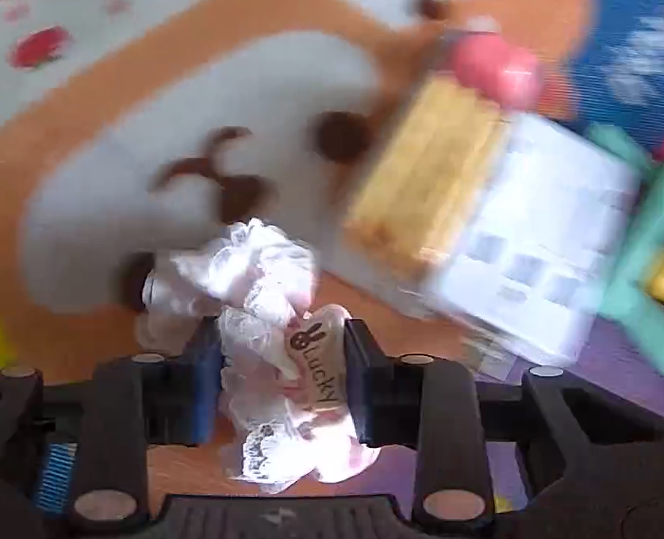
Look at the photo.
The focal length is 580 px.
Given the spot at (638, 26) and the spot at (209, 465), the farther one from the lens is the spot at (638, 26).
Of the spot at (650, 197) and the spot at (116, 415), the more distant from the viewpoint is the spot at (650, 197).
The spot at (435, 312) appears at a camera distance of 19 centimetres.
The distance separating the spot at (638, 26) and the spot at (543, 397) is roughly 23 centimetres.
